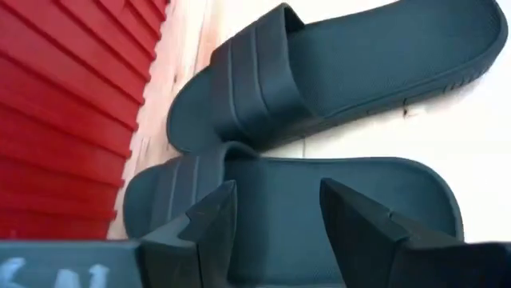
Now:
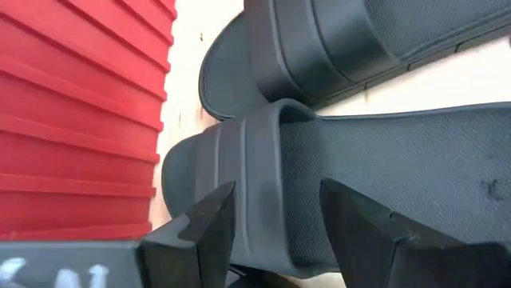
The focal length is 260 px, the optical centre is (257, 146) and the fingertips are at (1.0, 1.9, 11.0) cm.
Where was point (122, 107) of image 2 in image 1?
[96, 135]
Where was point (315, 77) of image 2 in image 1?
[258, 126]
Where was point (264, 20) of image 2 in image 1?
[224, 77]
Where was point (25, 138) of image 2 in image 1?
[4, 160]
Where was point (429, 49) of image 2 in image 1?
[345, 112]
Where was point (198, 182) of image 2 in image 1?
[155, 207]
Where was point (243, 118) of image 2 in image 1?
[198, 153]
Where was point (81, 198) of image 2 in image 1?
[44, 216]
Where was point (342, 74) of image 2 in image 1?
[279, 125]
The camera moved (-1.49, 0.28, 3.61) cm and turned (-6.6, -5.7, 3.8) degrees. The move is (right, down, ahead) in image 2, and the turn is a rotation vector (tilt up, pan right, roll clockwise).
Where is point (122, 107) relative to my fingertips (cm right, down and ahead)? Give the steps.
Match in image 1: (96, 135)
Lens distortion: small
With the camera's turn undone = (96, 135) rotated by (6.6, 5.7, -3.8) degrees = (127, 116)
Disparity in y = 116 − 107 = 9 px, too small to triangulate
Depth ≈ 21.2 cm
Right of the camera = (x − centre x) × depth / focal length = (122 − 257) × 21.2 / 260 = -11.0 cm
Down from the camera = (y − centre y) × depth / focal length = (107 − 146) × 21.2 / 260 = -3.2 cm
From the fingertips = (right, down, depth) − fingertips = (-11.0, -3.2, 21.2) − (1.0, 1.9, 11.0) = (-12.0, -5.1, 10.2) cm
Between the fingers? no
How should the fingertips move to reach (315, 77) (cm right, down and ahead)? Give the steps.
Match in image 1: (258, 126)
Lens distortion: small
With the camera's turn undone = (258, 126) rotated by (6.6, 5.7, -3.8) degrees = (282, 94)
Disparity in x = 282 − 315 = -33 px
Pixels from centre = 282 − 257 = 25 px
Depth = (focal length × move right − pixels from centre × move ahead) / disparity = (260 × (-1.49) − 25 × 3.61) / (-33) = (-387.4 − 90.25) / (-33) = -477.65 / (-33) = 14.5 cm
Right of the camera = (x − centre x) × depth / focal length = (315 − 257) × 14.5 / 260 = 3.2 cm
Down from the camera = (y − centre y) × depth / focal length = (77 − 146) × 14.5 / 260 = -3.8 cm
From the fingertips = (right, down, depth) − fingertips = (3.2, -3.8, 14.5) − (1.0, 1.9, 11.0) = (2.2, -5.7, 3.5) cm
Between the fingers? no
